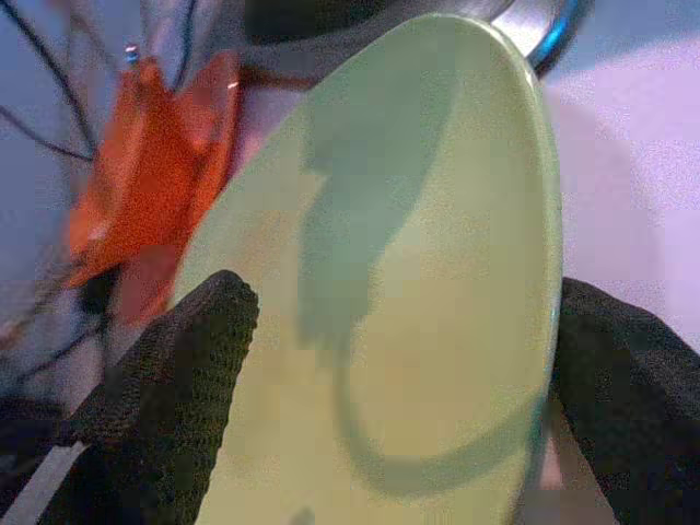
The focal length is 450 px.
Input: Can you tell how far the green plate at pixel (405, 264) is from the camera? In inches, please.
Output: 5.3 in
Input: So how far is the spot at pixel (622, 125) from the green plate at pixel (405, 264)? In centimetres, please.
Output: 6.8 cm
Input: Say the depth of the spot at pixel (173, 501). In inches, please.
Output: 2.7 in
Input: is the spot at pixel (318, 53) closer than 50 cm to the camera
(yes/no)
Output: yes
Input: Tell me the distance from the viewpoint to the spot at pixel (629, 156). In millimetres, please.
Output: 106 mm
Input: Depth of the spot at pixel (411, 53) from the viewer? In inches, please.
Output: 5.5 in
